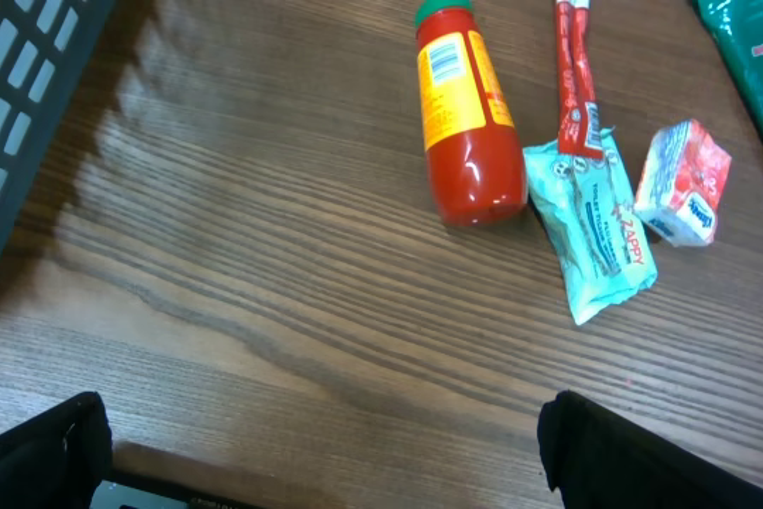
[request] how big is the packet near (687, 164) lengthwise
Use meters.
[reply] 0.08 meters.
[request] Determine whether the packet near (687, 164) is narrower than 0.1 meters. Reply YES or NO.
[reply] YES.
